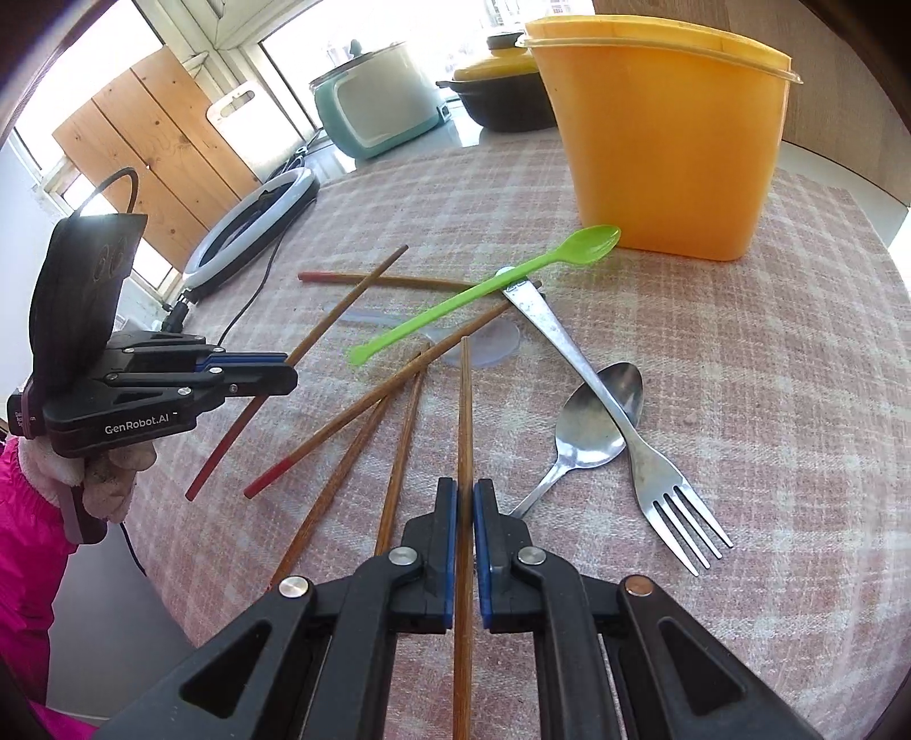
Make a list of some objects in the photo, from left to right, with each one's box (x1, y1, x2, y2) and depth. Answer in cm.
- white ring light: [183, 167, 319, 293]; 34.7 cm
- clear plastic spoon: [323, 303, 521, 368]; 18.6 cm
- green plastic spoon: [348, 225, 621, 366]; 17.3 cm
- silver metal fork: [503, 280, 733, 576]; 12.6 cm
- silver metal spoon: [510, 362, 643, 518]; 14.7 cm

